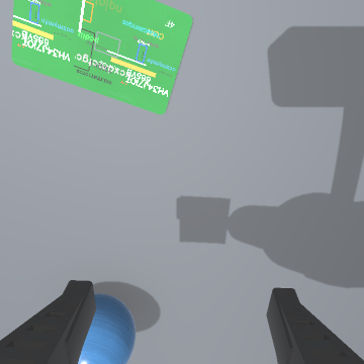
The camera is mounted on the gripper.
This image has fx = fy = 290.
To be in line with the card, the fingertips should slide 1.7 in to the left.
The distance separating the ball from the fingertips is 4.5 in.
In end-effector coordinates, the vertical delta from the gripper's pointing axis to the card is 3.6 in up.
